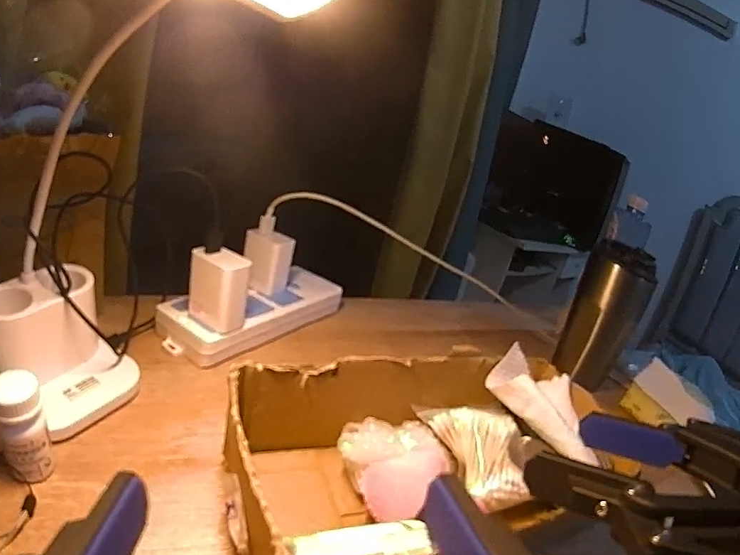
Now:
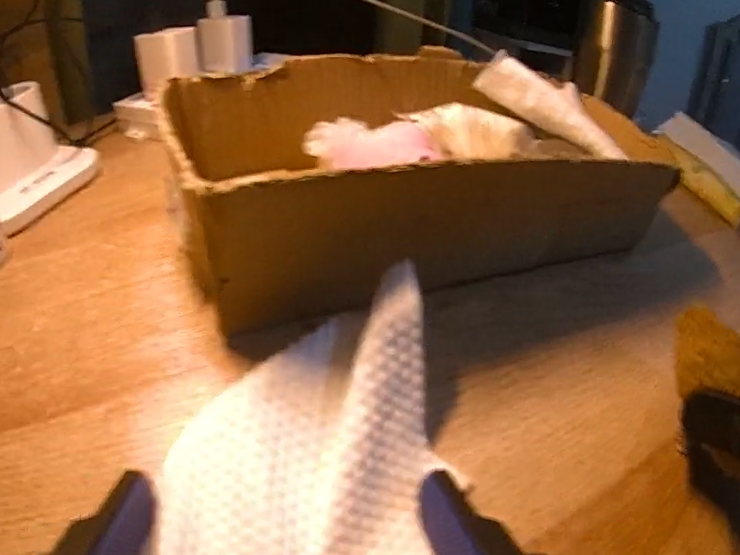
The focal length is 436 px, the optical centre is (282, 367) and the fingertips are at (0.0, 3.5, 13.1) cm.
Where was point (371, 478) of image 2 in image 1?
out of view
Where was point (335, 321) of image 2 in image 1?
out of view
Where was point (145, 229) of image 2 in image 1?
[188, 486]
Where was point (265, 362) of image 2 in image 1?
out of view
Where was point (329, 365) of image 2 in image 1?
out of view
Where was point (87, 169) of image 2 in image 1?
[130, 389]
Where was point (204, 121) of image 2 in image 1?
[259, 406]
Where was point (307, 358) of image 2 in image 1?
out of view
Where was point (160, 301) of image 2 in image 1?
out of view
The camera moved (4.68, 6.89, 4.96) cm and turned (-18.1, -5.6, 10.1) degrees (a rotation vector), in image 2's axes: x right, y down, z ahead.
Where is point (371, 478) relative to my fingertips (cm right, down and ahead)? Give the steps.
Same point in image 1: out of view, so can't triangulate
Depth by eye ≈ 11.8 cm
Right of the camera = (x - centre x) · depth / focal length = (371 - 282) · 11.8 / 436 = 2.4 cm
Down from the camera = (y - centre y) · depth / focal length = (478 - 367) · 11.8 / 436 = 3.0 cm
From the fingertips = (right, down, depth) - fingertips = (2.4, 3.0, 11.8) - (0.0, 3.5, 13.1) = (2.4, -0.5, -1.3) cm
Is that point where the fingertips would close? maybe
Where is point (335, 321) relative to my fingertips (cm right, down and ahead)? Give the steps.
Same point in image 1: out of view, so can't triangulate
Depth by eye ≈ 15.6 cm
Right of the camera = (x - centre x) · depth / focal length = (335 - 282) · 15.6 / 436 = 1.9 cm
Down from the camera = (y - centre y) · depth / focal length = (321 - 367) · 15.6 / 436 = -1.6 cm
From the fingertips = (right, down, depth) - fingertips = (1.9, -1.6, 15.6) - (0.0, 3.5, 13.1) = (1.9, -5.1, 2.5) cm
Is that point where the fingertips would close? no
